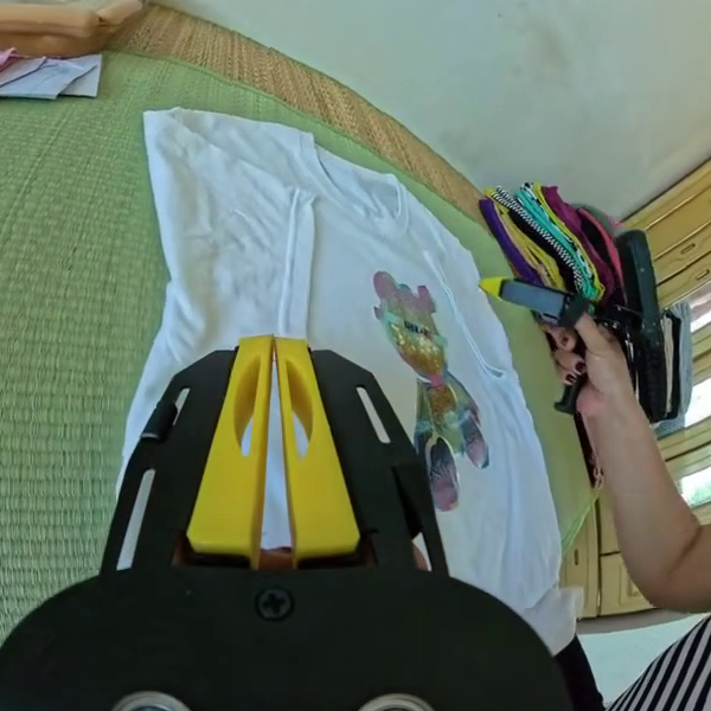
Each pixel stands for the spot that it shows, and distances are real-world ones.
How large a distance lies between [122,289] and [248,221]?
0.547 feet

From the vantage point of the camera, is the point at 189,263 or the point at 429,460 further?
the point at 429,460

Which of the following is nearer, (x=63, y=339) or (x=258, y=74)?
(x=63, y=339)

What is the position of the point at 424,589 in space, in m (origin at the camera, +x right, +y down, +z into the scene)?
(0.015, 0.043, 0.053)

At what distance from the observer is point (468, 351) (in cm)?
57.6

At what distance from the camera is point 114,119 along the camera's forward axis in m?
0.280

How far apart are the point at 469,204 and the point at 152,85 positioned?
1024mm

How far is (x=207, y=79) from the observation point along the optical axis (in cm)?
43.0

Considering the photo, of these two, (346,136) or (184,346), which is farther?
(346,136)

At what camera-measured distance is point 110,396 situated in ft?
0.667

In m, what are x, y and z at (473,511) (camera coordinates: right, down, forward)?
(0.167, 0.205, 0.417)

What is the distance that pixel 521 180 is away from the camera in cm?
133.2

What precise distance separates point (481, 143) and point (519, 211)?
32.1cm

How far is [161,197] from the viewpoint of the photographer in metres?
0.280

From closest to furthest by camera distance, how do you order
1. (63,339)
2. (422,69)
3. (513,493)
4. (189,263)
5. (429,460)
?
1. (63,339)
2. (189,263)
3. (429,460)
4. (513,493)
5. (422,69)

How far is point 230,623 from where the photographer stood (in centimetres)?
4.2

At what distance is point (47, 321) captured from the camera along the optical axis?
7.20 inches

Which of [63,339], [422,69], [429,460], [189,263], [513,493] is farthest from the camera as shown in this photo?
[422,69]

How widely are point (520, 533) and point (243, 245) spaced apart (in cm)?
60.0

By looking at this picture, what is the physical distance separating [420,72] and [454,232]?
56.5cm

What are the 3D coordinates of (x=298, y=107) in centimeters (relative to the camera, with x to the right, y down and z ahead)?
(-9.2, -51.9, 57.8)

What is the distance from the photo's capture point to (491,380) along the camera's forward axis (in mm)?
595

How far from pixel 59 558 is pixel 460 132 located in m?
1.470
